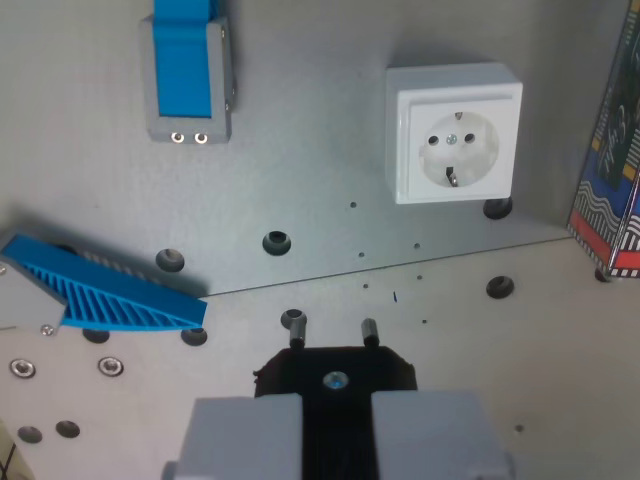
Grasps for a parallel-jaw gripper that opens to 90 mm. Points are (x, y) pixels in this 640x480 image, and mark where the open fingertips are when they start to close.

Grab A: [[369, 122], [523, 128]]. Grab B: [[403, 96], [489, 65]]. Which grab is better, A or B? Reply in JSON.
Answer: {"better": "A", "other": "too_narrow"}

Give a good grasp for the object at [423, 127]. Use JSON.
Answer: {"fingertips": [[370, 134], [522, 125]]}

